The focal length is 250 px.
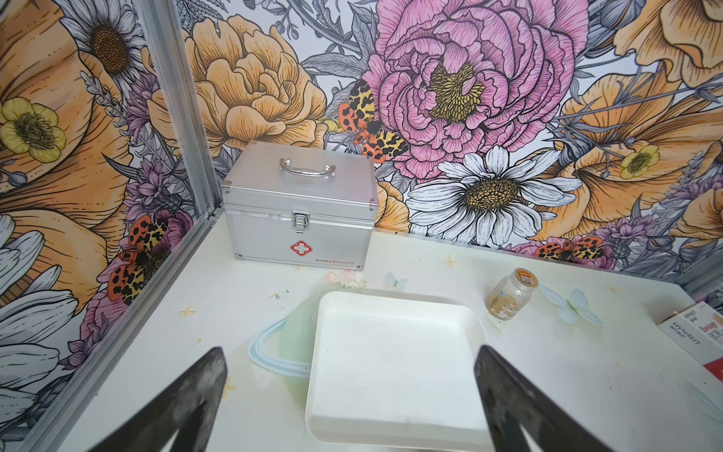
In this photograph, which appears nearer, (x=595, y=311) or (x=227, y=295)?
(x=227, y=295)

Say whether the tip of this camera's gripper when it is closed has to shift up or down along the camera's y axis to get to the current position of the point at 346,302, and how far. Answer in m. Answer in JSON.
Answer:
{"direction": "down", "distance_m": 0.084}

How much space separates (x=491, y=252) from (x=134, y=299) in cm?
74.4

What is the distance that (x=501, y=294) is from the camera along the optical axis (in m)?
0.460

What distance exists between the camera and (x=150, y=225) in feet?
1.536

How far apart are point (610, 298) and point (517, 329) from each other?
0.276 m

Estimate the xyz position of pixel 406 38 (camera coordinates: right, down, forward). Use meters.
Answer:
(0.083, -0.269, 0.404)

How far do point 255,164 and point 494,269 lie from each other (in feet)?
1.782

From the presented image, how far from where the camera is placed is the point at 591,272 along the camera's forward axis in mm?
606

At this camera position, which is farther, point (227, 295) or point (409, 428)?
point (227, 295)

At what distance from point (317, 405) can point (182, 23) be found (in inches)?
23.38

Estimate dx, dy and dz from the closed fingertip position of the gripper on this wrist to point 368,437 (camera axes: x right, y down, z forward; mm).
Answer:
(19, 213, 231)

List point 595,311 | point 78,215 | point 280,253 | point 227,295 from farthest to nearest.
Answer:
1. point 595,311
2. point 280,253
3. point 227,295
4. point 78,215

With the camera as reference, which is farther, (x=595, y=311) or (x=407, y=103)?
(x=595, y=311)

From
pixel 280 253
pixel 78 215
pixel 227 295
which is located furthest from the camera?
pixel 280 253

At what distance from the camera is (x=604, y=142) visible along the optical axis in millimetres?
463

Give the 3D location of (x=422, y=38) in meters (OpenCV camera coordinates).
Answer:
(0.108, -0.268, 0.400)

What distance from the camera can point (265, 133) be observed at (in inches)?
20.70

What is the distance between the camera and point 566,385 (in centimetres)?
40.9

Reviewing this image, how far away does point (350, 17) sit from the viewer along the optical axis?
395 mm

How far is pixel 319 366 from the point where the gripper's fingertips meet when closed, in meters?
0.323

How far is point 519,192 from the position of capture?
54.4 cm

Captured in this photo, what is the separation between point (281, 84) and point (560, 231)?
677 millimetres

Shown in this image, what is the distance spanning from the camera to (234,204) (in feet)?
1.353

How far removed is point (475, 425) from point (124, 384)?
0.475m

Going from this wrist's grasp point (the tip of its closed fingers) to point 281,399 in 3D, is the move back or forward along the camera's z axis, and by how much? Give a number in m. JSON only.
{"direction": "forward", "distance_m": 0.247}

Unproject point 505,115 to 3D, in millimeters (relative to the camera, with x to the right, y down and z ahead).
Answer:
(272, -175, 455)
